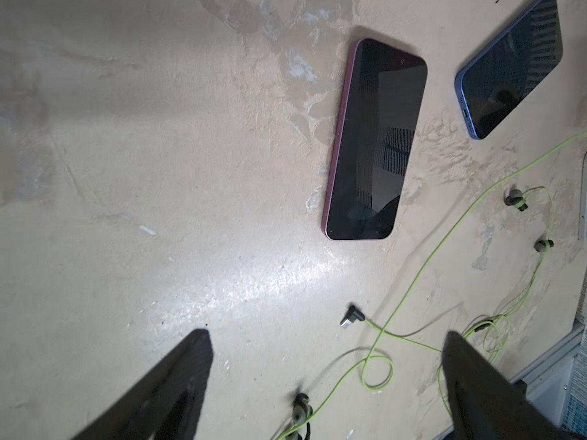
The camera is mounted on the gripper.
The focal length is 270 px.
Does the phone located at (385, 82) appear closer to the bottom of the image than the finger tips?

no

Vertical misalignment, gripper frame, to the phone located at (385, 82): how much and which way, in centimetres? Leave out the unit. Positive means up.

6.6

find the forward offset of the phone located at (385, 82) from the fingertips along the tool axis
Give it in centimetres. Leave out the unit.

15.6

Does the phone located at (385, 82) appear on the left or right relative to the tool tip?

right

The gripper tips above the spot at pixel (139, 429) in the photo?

yes

